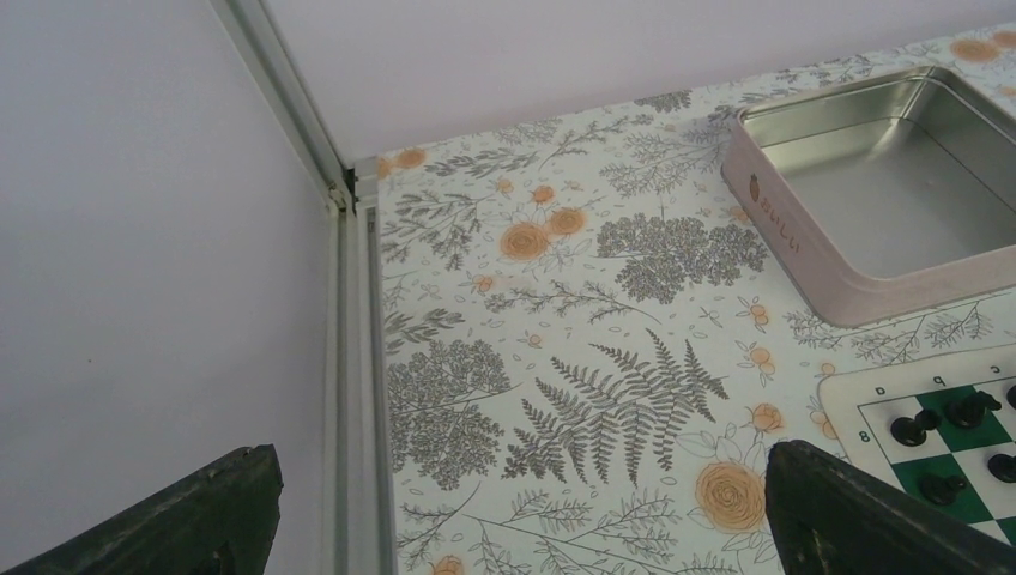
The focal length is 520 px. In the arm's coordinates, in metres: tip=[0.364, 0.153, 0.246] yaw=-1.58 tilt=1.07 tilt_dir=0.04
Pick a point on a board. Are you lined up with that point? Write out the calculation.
Board: pixel (872, 395)
Where the gripper would land if lowered straight down: below the image
Error right in the image ~ 0.203 m
Error up in the image ~ 0.109 m
Image right, in the arm's axes = (cos(yaw), sin(yaw)) = (cos(-1.58), sin(-1.58)) = (-0.009, -1.000)
Image up, in the arm's axes = (-sin(yaw), cos(yaw)) = (1.000, -0.009)
Move = error right * image right + error up * image up = 0.203 * (-0.009, -1.000) + 0.109 * (1.000, -0.009) = (0.107, -0.204) m
New position = tip + move = (0.364, 0.153) + (0.107, -0.204) = (0.471, -0.051) m
Length of the move = sqrt(0.107**2 + (-0.204)**2) = 0.230 m
Lined up (within 0.02 m)? 0.230 >= 0.02, so no
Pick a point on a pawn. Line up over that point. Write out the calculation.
Pawn: pixel (908, 428)
Where the gripper would land if lowered straight down: below the image
Error right in the image ~ 0.210 m
Error up in the image ~ 0.084 m
Image right, in the arm's axes = (cos(yaw), sin(yaw)) = (cos(-1.58), sin(-1.58)) = (-0.009, -1.000)
Image up, in the arm's axes = (-sin(yaw), cos(yaw)) = (1.000, -0.009)
Move = error right * image right + error up * image up = 0.210 * (-0.009, -1.000) + 0.084 * (1.000, -0.009) = (0.082, -0.211) m
New position = tip + move = (0.364, 0.153) + (0.082, -0.211) = (0.446, -0.058) m
Length of the move = sqrt(0.082**2 + (-0.211)**2) = 0.226 m
Lined up before the move (within 0.02 m)? 0.226 >= 0.02, so no
